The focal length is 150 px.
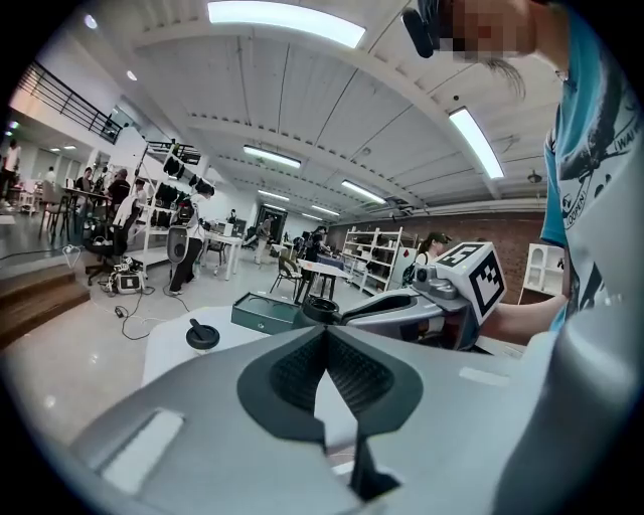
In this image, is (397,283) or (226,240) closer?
(226,240)

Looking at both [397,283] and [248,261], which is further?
[248,261]

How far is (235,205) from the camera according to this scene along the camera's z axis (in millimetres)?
4430

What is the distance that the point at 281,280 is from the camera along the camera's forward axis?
10.804ft

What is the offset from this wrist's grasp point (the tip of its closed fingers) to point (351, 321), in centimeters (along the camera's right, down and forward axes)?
(2.1, 1.8, 4.0)

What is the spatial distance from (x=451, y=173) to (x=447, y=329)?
3.130 metres

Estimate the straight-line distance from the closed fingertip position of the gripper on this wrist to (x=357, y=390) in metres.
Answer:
0.050

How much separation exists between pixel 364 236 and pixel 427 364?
4.759 metres

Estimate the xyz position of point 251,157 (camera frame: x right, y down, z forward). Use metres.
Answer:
(-1.792, -2.370, 3.183)

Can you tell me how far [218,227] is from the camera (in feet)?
8.394

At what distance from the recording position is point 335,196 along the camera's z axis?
4453 mm

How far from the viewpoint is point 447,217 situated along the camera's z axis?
9.277 ft

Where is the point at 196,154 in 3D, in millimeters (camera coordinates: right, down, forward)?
(-3716, -2902, 3201)

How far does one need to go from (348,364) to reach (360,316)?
79mm

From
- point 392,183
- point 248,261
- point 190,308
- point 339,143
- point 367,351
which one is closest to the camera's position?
point 367,351

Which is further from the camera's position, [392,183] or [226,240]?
[392,183]

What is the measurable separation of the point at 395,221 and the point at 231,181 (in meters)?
5.357

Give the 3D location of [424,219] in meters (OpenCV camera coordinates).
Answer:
(2.505, -0.839, 3.360)

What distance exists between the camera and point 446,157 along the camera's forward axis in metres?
1.702

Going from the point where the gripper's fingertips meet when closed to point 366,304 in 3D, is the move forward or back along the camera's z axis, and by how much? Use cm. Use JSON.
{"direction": "forward", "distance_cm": 7.6}

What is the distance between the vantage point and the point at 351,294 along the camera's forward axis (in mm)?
3740

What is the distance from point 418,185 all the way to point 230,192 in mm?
5285

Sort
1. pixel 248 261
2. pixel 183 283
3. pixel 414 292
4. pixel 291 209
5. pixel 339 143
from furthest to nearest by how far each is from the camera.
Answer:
pixel 291 209 > pixel 248 261 > pixel 339 143 > pixel 183 283 > pixel 414 292

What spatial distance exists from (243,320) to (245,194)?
5206 millimetres

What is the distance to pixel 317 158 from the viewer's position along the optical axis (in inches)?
103.22

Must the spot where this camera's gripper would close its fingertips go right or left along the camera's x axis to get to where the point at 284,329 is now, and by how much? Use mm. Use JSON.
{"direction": "left", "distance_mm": 146}

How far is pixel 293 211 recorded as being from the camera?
195.30 inches
